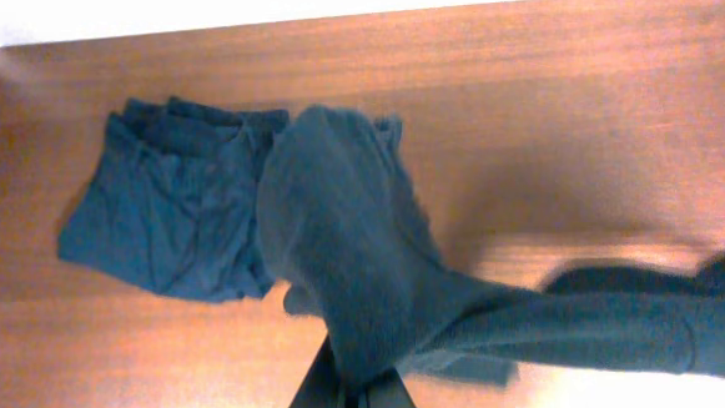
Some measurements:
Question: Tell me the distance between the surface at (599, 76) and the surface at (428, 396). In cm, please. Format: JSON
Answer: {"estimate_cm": 50.7}

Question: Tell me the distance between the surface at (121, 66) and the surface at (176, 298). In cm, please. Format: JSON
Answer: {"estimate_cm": 38.9}

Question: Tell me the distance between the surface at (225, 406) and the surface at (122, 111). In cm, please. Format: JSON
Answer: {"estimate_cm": 44.0}

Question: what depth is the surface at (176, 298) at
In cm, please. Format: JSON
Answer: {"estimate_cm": 52.2}

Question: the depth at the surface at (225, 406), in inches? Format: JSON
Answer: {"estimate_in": 18.9}

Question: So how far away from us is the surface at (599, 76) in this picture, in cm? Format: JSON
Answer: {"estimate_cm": 59.5}

